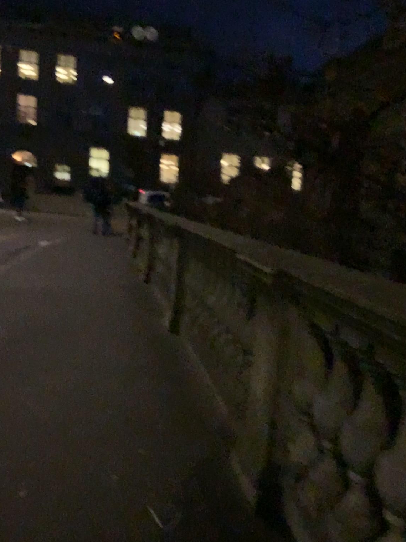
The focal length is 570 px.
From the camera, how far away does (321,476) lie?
7.37ft

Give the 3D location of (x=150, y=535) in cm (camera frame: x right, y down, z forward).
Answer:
(-21, 104, 223)

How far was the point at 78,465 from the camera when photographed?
9.06 feet

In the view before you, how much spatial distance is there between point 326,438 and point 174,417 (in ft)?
4.54

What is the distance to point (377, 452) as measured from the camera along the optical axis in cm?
187

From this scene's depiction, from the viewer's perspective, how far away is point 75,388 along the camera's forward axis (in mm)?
3852

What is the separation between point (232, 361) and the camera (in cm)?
383

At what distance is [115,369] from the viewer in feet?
14.2

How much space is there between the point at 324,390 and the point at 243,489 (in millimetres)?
665

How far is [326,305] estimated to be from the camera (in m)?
2.19

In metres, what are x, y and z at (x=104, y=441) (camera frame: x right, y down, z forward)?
(-0.53, 0.92, 3.05)

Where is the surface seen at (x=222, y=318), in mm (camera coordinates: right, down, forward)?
(145, 357, 4289)

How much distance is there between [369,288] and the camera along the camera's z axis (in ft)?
6.32

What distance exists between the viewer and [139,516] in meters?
2.35
